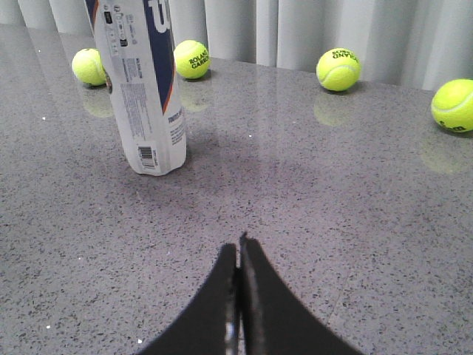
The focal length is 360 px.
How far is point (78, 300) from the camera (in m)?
0.291
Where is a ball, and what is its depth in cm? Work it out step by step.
Location: (338, 68)
Edge pixels: (329, 51), (347, 88)
Apparent span = √((347 − 329)² + (88 − 51)²) = 41 px
Physical span ≈ 6.6 cm
Distance = focal length × physical span / apparent span = 360 × 6.6 / 41 = 58.0 cm
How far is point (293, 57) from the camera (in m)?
0.699
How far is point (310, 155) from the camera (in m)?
0.452
